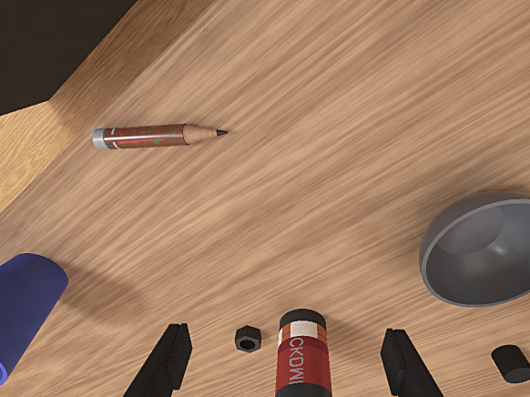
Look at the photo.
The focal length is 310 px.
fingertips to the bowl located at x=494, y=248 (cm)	21.2
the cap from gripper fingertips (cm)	31.3
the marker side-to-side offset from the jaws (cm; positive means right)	-9.1
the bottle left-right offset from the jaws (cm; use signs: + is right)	1.3
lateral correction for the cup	left
